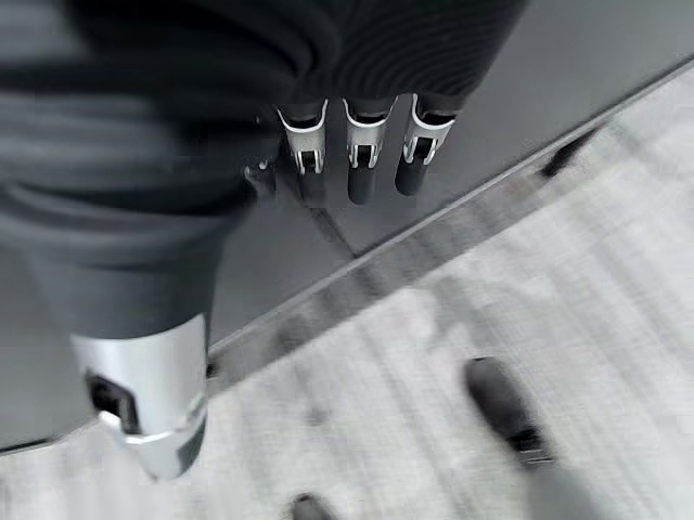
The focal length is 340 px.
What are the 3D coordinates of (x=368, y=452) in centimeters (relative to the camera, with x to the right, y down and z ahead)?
(6.0, 27.7, 53.5)

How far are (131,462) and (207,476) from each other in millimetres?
162

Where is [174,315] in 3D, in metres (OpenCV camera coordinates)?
(-0.028, 0.007, 0.062)

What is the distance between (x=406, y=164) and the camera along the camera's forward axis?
16.0 centimetres

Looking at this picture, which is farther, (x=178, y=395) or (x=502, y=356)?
(x=502, y=356)

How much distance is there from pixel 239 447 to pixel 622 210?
0.732 meters

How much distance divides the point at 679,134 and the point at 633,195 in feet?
0.431

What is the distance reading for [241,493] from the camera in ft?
1.856

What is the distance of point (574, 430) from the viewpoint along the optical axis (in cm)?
47.6

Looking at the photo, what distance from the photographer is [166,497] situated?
0.596 metres

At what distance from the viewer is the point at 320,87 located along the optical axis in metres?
0.078

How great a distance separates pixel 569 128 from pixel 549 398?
387 mm

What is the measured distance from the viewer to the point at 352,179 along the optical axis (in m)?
0.179

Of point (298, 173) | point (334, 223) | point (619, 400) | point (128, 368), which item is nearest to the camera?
point (128, 368)

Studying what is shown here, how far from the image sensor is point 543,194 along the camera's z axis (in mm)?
571

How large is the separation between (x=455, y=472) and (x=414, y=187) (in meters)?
0.492

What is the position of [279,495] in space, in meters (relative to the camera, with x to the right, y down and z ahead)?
(-0.080, 0.355, 0.551)

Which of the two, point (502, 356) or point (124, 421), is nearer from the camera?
point (124, 421)

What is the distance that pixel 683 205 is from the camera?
20.44 inches

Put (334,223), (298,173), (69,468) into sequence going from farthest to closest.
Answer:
(69,468) → (334,223) → (298,173)

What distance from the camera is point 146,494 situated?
60.8 centimetres

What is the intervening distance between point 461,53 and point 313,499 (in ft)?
1.989

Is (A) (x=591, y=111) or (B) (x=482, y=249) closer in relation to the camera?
(A) (x=591, y=111)
